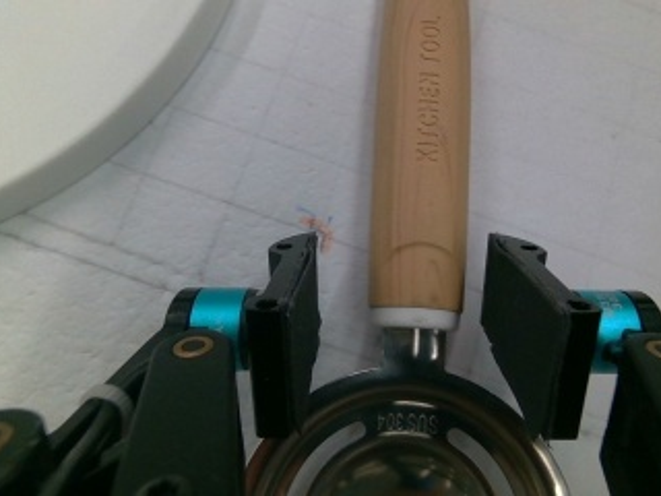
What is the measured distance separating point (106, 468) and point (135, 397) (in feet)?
0.04

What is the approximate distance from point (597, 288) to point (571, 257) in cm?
1.1

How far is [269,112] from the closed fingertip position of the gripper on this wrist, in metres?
0.06

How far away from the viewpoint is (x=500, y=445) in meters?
0.08

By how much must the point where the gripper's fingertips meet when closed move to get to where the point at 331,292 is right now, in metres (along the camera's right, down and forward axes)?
(-0.017, 0.004, 0.001)

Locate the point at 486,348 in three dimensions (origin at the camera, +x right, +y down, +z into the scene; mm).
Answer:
(39, 25, 111)

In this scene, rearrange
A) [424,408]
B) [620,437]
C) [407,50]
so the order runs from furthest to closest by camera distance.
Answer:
[407,50] → [424,408] → [620,437]

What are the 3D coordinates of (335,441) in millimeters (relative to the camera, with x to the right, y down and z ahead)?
(1, 36, 85)

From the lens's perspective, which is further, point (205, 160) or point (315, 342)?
point (205, 160)

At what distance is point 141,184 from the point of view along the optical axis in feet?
0.39

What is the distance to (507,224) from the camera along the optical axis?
0.12 meters

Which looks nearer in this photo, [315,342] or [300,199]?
[315,342]

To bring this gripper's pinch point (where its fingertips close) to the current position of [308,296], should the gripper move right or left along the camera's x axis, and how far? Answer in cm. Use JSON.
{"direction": "left", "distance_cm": 2.1}

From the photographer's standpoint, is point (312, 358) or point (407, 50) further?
point (407, 50)

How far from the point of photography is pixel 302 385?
2.99 inches

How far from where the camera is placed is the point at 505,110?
0.402 ft

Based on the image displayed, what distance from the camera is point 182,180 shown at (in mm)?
119

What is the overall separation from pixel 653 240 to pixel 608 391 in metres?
0.05

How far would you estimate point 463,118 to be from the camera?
0.344 ft

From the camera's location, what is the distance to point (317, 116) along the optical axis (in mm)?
122

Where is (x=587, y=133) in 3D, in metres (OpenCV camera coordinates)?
(0.073, -0.032, 0.121)

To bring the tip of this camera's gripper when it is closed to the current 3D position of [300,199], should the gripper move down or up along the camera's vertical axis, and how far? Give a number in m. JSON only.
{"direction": "up", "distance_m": 0.020}

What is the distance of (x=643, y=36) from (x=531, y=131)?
0.05 m

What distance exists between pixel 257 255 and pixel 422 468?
62mm

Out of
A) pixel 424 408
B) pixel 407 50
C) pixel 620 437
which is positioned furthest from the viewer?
pixel 407 50

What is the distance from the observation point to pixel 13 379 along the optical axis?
0.363 ft

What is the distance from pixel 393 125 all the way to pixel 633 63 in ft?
0.27
